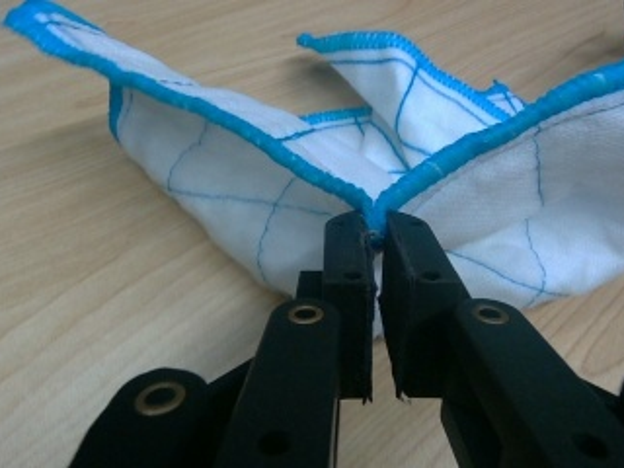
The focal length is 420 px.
**Question:** camera distance: point (511, 197) less than the wooden table located at (38, 293)? Reply YES or NO.
**Answer:** YES.

**Question:** What is the distance between the camera and the white cloth located at (545, 195) (centimeters)? Reply in plain English.
**Answer:** Depth: 12.7 cm.

**Question:** What distance is point (145, 369) from the camera at (centimeters)? Reply in plain English.
**Answer:** Roughly 14.1 cm from the viewpoint.

**Question:** What depth does the camera see point (387, 361) at (centimeters)? Reply in plain English.
**Answer:** About 14.0 cm.

**Question:** depth check: point (252, 57) vs point (36, 414), which is farther
Reply in plain English.
**Answer:** That would be point (252, 57).

**Question:** Camera-to-point (217, 110) range (centimeters)? Reply in plain English.
**Answer:** Somewhere near 12.5 cm.

**Question:** How far off is point (447, 270) from whoever took this picture (centimeters)? Reply in plain English.
**Answer:** Around 7.8 cm.

**Question:** From the wooden table located at (38, 293), how far is the white cloth located at (545, 195) (centimeters)? Reply in plain English.
**Answer:** I'd say 17.5 cm.

